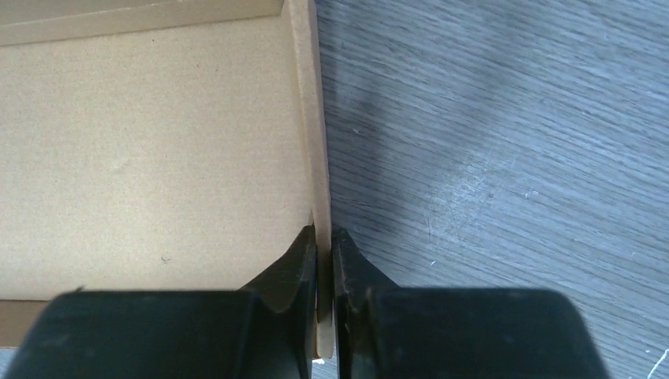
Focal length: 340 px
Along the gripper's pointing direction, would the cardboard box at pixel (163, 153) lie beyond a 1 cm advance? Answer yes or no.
Yes.
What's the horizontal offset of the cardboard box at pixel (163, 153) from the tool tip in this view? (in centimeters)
6.9 to the left
